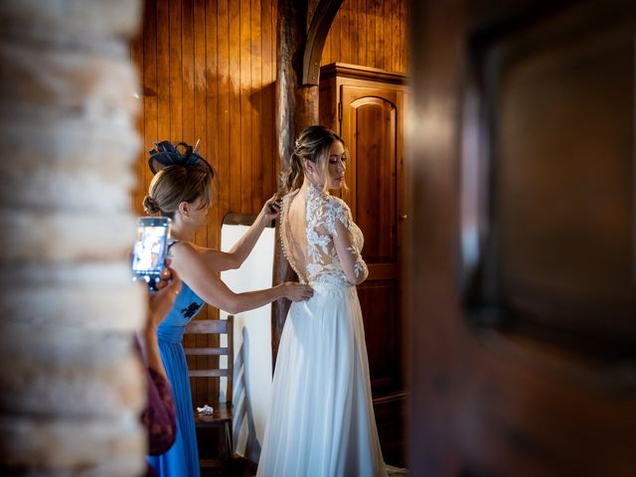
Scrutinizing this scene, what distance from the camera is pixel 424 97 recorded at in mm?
657

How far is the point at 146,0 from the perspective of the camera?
4.40m

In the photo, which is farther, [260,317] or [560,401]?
[260,317]

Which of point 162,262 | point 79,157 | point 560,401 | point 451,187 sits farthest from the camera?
point 162,262

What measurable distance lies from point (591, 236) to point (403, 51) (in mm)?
5298

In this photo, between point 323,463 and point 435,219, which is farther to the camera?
point 323,463

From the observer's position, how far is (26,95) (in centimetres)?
71

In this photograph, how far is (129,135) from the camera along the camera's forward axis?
2.49 feet

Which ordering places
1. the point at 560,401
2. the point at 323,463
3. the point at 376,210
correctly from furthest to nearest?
the point at 376,210 > the point at 323,463 > the point at 560,401

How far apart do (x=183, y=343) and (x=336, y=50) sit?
248cm

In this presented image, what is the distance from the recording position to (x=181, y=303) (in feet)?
8.87

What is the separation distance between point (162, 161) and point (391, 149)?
2.70 m

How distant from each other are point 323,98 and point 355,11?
3.02ft

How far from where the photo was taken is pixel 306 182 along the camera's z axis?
3.48m

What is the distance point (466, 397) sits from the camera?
604mm

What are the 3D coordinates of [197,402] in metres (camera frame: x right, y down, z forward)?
(-0.80, 1.10, 4.48)

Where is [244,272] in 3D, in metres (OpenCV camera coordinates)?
(-0.47, 0.22, 4.36)

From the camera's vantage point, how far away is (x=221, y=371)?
3.93 m

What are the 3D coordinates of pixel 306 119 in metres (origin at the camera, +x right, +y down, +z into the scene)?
(-0.07, -0.76, 4.30)

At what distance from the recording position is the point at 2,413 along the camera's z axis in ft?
2.36

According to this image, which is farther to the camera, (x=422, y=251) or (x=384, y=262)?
(x=384, y=262)

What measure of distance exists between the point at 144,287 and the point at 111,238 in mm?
591

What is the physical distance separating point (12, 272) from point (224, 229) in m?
3.82
